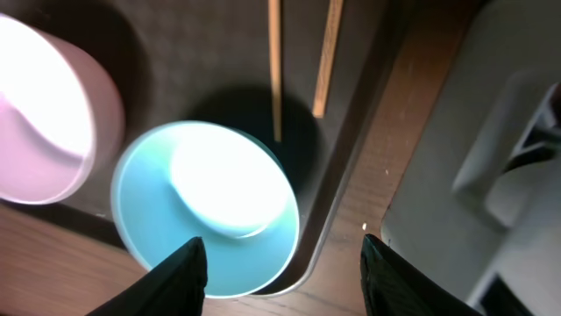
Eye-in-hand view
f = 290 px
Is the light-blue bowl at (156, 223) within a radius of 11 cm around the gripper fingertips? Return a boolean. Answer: False
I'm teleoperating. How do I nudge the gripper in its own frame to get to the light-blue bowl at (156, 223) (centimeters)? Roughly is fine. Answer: Left 9 cm; down 6 cm; forward 10 cm.
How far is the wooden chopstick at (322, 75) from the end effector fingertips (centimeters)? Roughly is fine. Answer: 13 cm.
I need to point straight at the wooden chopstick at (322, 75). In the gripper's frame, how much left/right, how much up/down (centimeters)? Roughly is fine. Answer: Right 3 cm; up 4 cm.
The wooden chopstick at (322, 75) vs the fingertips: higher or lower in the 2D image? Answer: Higher.
